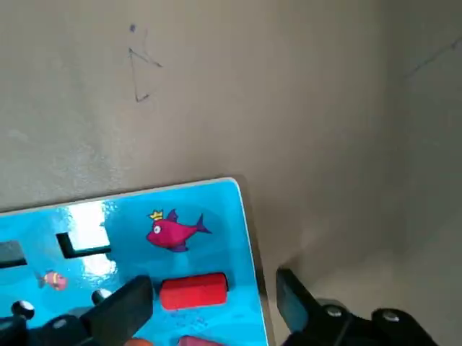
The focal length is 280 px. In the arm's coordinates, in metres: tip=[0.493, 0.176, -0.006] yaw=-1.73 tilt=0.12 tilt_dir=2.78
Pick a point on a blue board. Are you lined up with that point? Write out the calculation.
Blue board: pixel (167, 206)
Where the gripper would land: (216, 272)
Gap right in the picture ~ -0.021 m
Gap up in the picture ~ 0.043 m
Picture right, in the arm's axes = (cos(yaw), sin(yaw)) = (cos(-1.73), sin(-1.73)) = (-0.159, -0.987)
Picture up, in the arm's axes = (-sin(yaw), cos(yaw)) = (0.987, -0.159)
Move = gap right * picture right + gap up * picture up = -0.021 * (-0.159, -0.987) + 0.043 * (0.987, -0.159) = (0.046, 0.014) m
Target = tip + move = (0.493, 0.176) + (0.046, 0.014) = (0.539, 0.190) m
Distance to move = sqrt(0.046**2 + 0.014**2) = 0.048 m
Lined up (within 0.02 m)? 0.048 >= 0.02, so no
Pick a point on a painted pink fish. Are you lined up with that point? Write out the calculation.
Painted pink fish: pixel (172, 229)
Where the gripper would land: (216, 272)
Gap right in the picture ~ -0.019 m
Gap up in the picture ~ 0.031 m
Picture right, in the arm's axes = (cos(yaw), sin(yaw)) = (cos(-1.73), sin(-1.73)) = (-0.159, -0.987)
Picture up, in the arm's axes = (-sin(yaw), cos(yaw)) = (0.987, -0.159)
Move = gap right * picture right + gap up * picture up = -0.019 * (-0.159, -0.987) + 0.031 * (0.987, -0.159) = (0.034, 0.014) m
Target = tip + move = (0.493, 0.176) + (0.034, 0.014) = (0.527, 0.190) m
Distance to move = sqrt(0.034**2 + 0.014**2) = 0.037 m
Lined up (within 0.02 m)? 0.037 >= 0.02, so no
